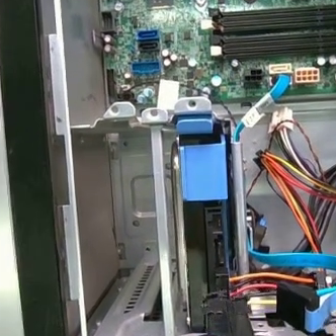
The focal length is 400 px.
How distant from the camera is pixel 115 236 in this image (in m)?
0.352

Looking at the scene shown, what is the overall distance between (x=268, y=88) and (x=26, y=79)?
0.670 feet

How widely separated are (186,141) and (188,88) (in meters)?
0.144

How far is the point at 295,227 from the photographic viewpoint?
0.341m

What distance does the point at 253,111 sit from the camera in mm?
275

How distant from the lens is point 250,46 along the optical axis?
0.316 meters

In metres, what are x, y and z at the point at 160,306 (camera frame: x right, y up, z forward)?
(-0.005, -0.090, 0.261)

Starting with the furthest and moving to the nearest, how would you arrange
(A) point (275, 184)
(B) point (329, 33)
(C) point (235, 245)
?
(B) point (329, 33)
(A) point (275, 184)
(C) point (235, 245)

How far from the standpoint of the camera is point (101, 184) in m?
0.324

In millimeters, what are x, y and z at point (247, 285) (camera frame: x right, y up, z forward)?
(39, -57, 195)

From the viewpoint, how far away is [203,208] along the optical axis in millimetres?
195

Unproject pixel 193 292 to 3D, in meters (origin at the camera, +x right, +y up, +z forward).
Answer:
(0.013, -0.062, 0.199)

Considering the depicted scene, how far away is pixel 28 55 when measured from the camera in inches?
7.03

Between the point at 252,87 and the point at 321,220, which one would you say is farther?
the point at 252,87

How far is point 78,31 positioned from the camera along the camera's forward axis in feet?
0.930

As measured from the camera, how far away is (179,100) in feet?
0.617

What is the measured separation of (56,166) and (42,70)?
0.141 ft

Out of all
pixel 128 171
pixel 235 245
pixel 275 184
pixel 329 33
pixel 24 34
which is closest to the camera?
pixel 24 34

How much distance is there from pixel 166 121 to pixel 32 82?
0.062 metres

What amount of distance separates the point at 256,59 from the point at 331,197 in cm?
12.8

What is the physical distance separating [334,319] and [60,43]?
235 millimetres

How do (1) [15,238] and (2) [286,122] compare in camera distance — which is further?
(2) [286,122]

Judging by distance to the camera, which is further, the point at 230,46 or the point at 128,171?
the point at 128,171
